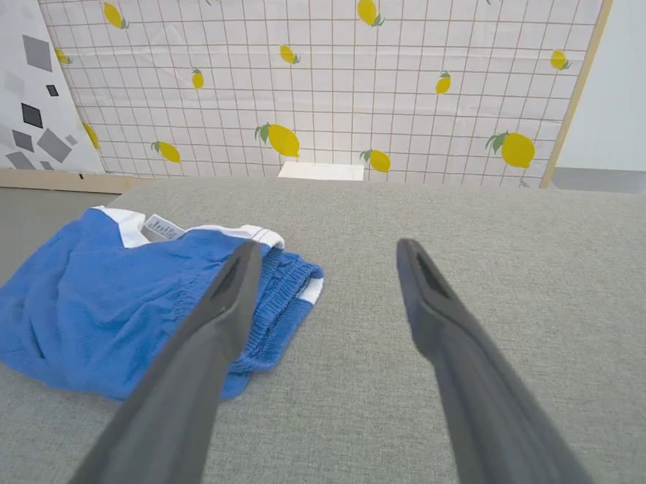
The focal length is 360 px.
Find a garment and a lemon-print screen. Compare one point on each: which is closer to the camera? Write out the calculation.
Garment: pixel (90, 305), depth ≈ 22.5 cm
Lemon-print screen: pixel (324, 71), depth ≈ 84.1 cm
Depths: 22.5 < 84.1
Answer: garment
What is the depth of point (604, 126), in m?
0.98
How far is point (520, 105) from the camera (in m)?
0.81
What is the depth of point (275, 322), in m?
0.26
